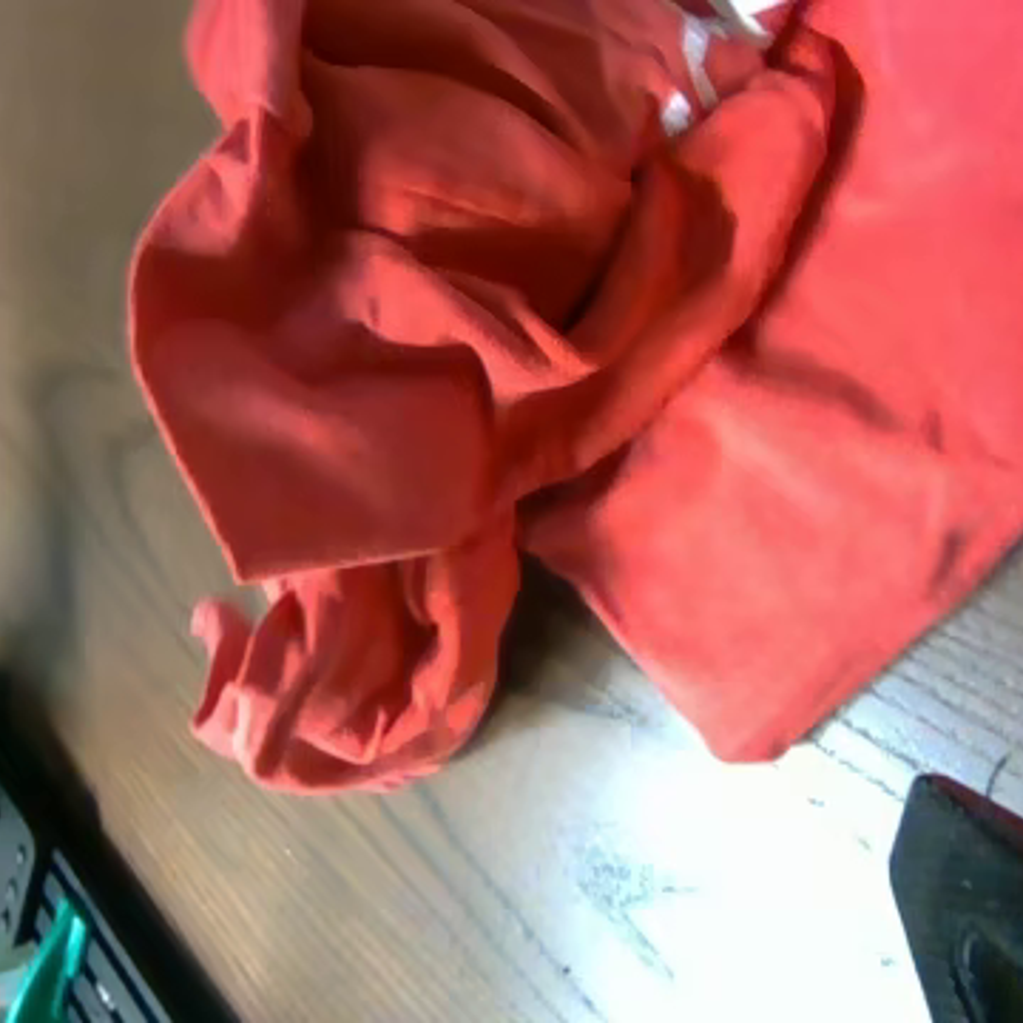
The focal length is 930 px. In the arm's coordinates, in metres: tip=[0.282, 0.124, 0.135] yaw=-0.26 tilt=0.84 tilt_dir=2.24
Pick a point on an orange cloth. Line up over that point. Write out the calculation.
Orange cloth: pixel (484, 359)
Going straight down, the gripper lands at: (863, 690)
Error right in the image ≈ -0.052 m
Error up in the image ≈ 0.067 m
Image right, in the arm's axes = (cos(yaw), sin(yaw)) = (cos(-0.26), sin(-0.26)) = (0.966, -0.257)
Image up, in the arm's axes = (-sin(yaw), cos(yaw)) = (0.257, 0.966)
Move = error right · image right + error up · image up = -0.052 · (0.966, -0.257) + 0.067 · (0.257, 0.966) = (-0.033, 0.078) m
Goal = tip + move = (0.282, 0.124) + (-0.033, 0.078) = (0.249, 0.202) m
Distance to move = √((-0.033)² + 0.078²) = 0.085 m
Already lined up (within 0.02 m)? 0.085 ≥ 0.02, so no
